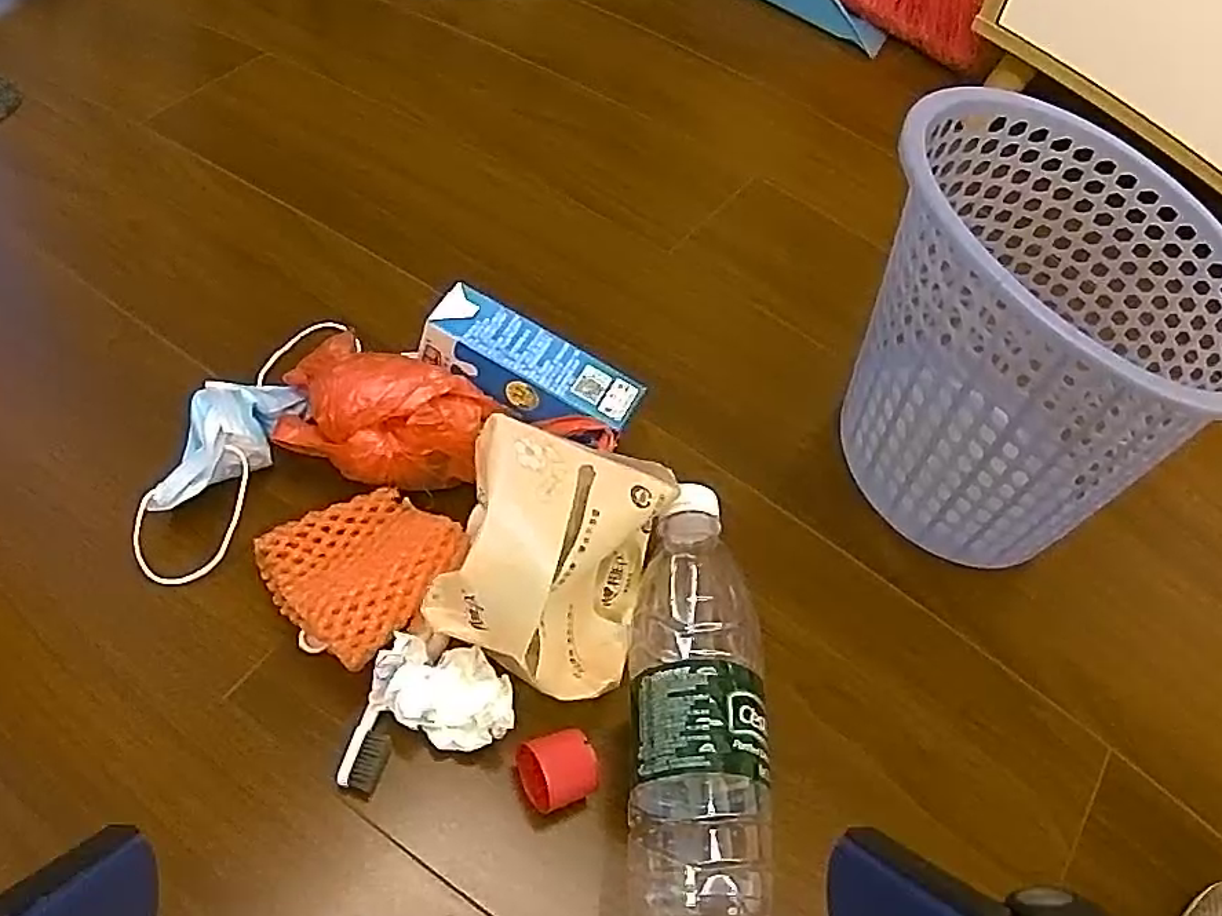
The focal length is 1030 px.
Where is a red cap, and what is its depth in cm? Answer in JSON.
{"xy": [557, 774], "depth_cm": 46.7}
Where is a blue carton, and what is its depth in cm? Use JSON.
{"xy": [529, 361], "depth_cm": 55.7}
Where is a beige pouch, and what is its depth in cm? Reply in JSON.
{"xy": [564, 575], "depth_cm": 45.6}
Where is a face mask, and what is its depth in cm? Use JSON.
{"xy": [212, 451], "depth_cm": 52.6}
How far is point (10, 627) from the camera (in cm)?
49.3
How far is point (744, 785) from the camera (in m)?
0.44
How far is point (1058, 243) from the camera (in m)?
0.57
